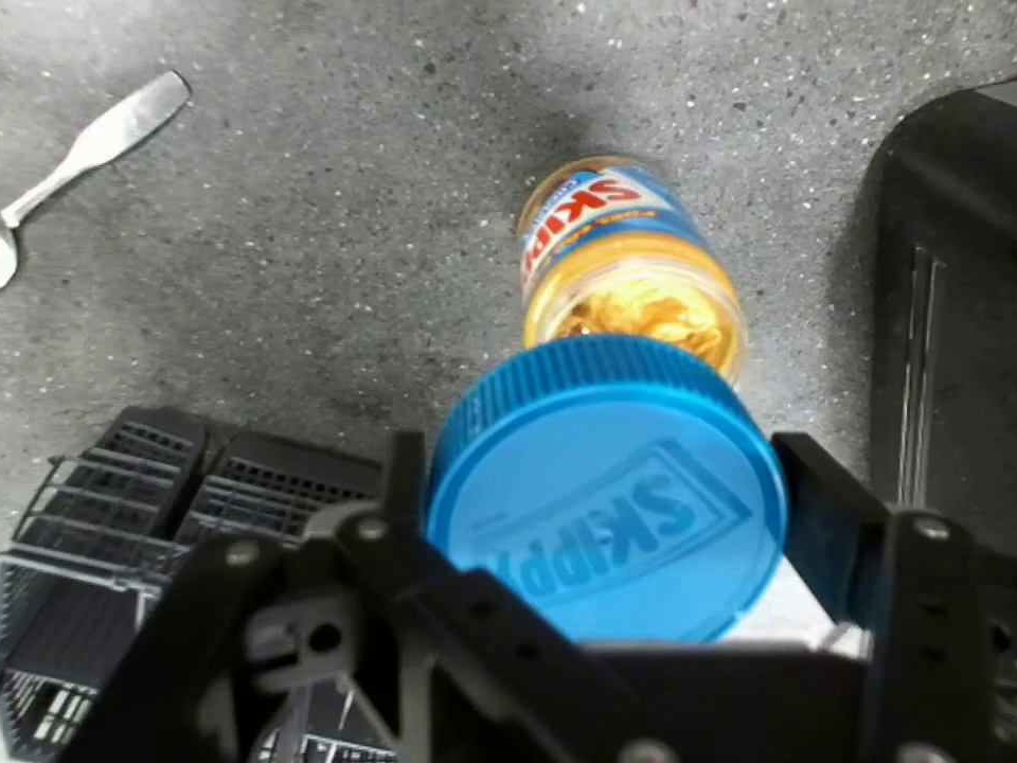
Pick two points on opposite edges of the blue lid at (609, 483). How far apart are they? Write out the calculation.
True size ~ 6.9 cm
Edge pixels: (468, 392), (765, 583)
Size in pixels = sqrt((765 - 468)**2 + (583 - 392)**2) = 353 px
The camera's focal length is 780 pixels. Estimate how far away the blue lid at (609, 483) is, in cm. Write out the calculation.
Distance from the camera = focal length * true size / size in pixels = 780 * 6.9 / 353 = 15.2 cm
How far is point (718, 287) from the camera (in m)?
0.23
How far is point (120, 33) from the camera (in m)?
0.32
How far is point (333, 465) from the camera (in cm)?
41.6
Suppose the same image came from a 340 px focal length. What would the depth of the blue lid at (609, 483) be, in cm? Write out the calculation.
Distance from the camera = focal length * true size / size in pixels = 340 * 6.9 / 353 = 6.6 cm
